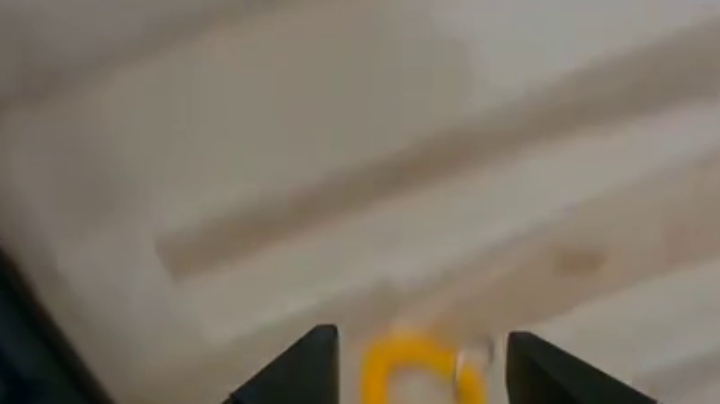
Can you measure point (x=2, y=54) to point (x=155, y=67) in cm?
4.2 centimeters
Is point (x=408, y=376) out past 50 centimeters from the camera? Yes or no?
No
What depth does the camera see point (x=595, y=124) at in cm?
19.6 centimeters
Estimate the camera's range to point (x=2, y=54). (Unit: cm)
17.2 centimeters
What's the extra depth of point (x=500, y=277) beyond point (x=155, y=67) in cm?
3.4 centimeters
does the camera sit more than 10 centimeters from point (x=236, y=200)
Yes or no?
Yes
